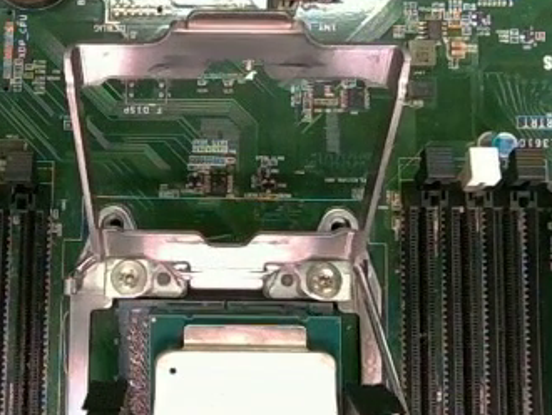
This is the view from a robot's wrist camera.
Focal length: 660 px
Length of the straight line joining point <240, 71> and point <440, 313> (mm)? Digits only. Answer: 77
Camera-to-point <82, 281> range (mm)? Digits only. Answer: 159
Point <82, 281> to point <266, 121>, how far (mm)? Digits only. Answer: 60
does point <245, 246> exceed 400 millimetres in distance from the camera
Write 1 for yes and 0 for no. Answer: 0
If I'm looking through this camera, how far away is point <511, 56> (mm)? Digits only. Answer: 174
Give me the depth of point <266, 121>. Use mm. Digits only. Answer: 167
